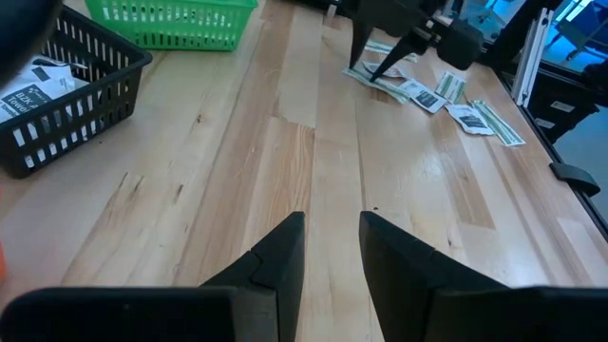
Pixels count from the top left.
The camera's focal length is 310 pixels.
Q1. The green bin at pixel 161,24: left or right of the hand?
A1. left

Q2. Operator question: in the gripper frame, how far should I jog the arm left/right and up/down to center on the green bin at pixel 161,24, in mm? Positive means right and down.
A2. [-146, -90]

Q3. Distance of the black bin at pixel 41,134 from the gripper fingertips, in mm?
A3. 177

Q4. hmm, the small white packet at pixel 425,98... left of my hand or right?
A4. right

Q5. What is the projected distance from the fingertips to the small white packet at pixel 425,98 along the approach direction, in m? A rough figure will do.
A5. 0.32

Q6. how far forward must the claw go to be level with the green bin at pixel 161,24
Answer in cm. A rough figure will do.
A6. 22

